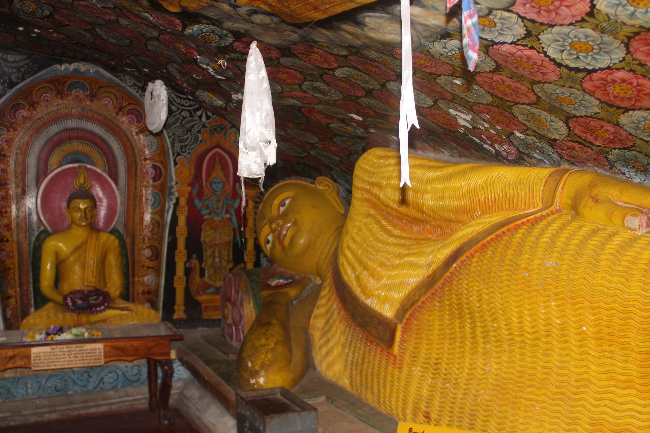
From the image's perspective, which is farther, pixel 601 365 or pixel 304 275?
pixel 304 275

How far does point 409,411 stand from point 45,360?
91.4 inches

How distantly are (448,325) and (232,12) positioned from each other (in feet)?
5.44

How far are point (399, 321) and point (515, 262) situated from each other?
2.09 feet

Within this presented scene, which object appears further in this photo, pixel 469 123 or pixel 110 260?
pixel 110 260

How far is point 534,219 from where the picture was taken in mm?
2170

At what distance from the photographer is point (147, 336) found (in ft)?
12.5

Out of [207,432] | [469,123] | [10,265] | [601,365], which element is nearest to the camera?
[601,365]

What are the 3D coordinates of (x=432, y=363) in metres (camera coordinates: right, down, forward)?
(0.44, 0.60, 2.43)

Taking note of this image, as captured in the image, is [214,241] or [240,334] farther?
[214,241]

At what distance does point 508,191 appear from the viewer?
229cm

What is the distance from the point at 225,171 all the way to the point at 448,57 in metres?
3.18

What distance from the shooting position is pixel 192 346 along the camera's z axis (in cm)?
446

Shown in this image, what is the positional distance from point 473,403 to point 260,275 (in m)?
2.25

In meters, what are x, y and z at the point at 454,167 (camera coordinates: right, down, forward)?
(0.56, -0.21, 2.59)

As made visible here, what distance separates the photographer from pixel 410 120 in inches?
67.7

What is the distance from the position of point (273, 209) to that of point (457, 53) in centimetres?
192

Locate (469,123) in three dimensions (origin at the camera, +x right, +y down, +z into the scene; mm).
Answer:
(688, -444, 2836)

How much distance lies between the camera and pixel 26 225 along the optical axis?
4605 mm

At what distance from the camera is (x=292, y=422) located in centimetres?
242

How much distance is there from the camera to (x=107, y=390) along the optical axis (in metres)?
4.48

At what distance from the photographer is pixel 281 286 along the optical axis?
383 centimetres

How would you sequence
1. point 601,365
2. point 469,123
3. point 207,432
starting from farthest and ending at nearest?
point 207,432 → point 469,123 → point 601,365
